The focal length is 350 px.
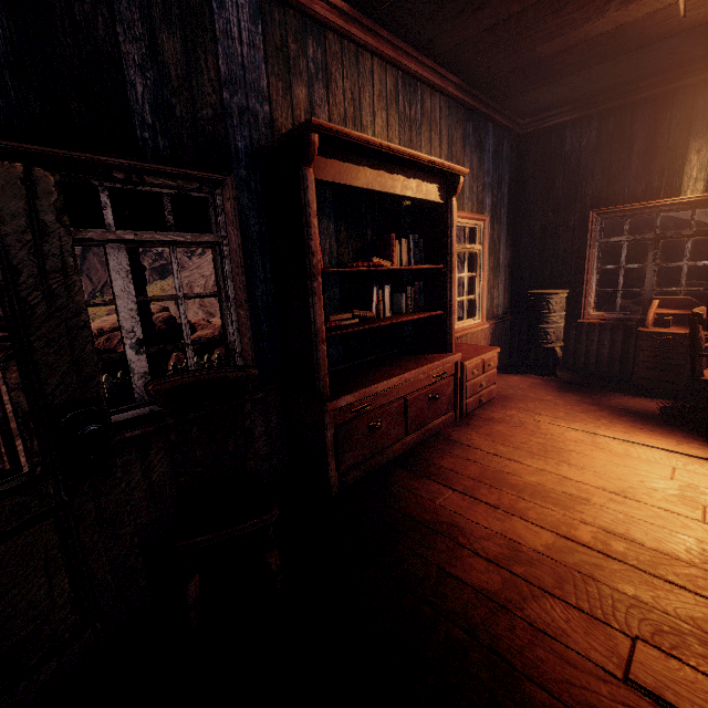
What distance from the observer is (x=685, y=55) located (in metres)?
4.03

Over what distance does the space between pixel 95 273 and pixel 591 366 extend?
3463 cm

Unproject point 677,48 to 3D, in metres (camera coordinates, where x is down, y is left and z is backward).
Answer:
(-3.35, -3.54, -3.88)

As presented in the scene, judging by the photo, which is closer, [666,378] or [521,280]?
[666,378]

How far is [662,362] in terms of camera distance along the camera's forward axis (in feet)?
14.6

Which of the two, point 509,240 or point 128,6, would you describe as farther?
point 509,240

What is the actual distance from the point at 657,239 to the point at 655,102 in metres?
1.72

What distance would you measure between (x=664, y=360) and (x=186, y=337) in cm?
544

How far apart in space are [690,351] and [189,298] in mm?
4964

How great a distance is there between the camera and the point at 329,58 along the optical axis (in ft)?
10.00

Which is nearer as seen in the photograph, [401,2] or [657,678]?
[657,678]

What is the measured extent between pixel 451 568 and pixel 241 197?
288 cm

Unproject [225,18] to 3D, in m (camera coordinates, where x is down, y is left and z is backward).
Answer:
(-2.30, 0.88, -2.42)

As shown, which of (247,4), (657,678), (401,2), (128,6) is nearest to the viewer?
(657,678)

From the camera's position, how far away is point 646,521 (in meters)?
2.38

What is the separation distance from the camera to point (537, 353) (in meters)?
6.15

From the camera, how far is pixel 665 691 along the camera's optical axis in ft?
4.66

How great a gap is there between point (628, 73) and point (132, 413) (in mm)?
6482

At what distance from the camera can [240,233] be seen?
2680 mm

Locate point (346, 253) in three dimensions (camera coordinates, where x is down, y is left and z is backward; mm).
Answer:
(-978, 70, -3459)

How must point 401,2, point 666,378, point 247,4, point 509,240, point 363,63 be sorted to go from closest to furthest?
point 247,4 → point 401,2 → point 363,63 → point 666,378 → point 509,240

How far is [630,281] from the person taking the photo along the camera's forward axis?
1294cm

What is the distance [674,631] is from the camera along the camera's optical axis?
1671mm
